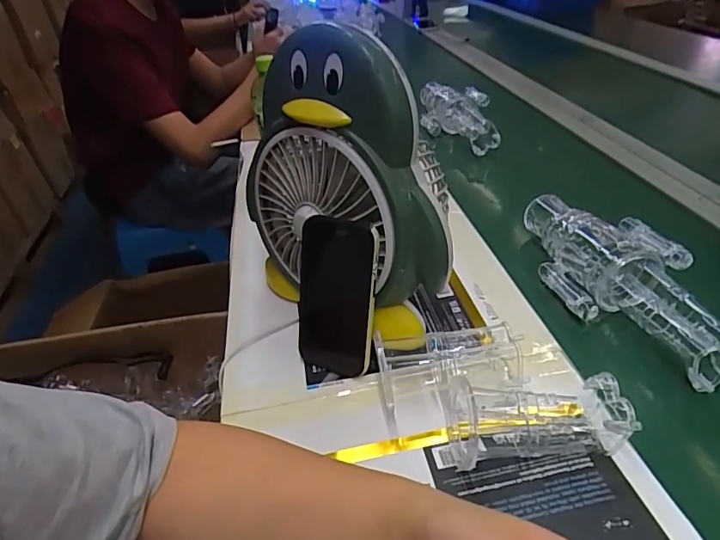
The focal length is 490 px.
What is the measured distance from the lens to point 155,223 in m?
1.326

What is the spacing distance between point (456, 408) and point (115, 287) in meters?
1.116

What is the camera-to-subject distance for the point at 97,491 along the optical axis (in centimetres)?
29.2

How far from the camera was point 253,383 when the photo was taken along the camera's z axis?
48.9cm

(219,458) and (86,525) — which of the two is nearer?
(86,525)

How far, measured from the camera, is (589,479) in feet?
1.223

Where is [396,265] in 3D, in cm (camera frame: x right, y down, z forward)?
(3.6, -0.5, 47.6)

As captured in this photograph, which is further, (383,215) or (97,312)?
(97,312)

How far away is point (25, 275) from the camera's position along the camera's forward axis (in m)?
1.869

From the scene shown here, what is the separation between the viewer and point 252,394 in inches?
18.78

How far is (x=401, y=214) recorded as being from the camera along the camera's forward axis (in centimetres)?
45.5

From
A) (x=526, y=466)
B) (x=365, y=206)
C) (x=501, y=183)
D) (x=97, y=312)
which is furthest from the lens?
(x=97, y=312)

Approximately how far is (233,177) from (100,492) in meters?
0.958

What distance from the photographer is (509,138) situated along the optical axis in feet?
2.902

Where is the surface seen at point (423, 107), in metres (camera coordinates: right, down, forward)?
(0.140, -0.361, 1.080)

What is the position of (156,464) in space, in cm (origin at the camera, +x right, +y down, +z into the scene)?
(-14.0, 13.4, 33.6)

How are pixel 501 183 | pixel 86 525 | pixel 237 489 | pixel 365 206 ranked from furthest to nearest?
pixel 501 183 > pixel 365 206 > pixel 237 489 > pixel 86 525

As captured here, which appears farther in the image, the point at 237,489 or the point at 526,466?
the point at 526,466

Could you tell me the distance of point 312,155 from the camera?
455 mm

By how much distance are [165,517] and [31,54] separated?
2.736 m

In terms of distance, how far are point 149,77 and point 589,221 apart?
987 mm

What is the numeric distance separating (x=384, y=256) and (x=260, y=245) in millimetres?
598

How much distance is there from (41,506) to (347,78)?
35.8 centimetres
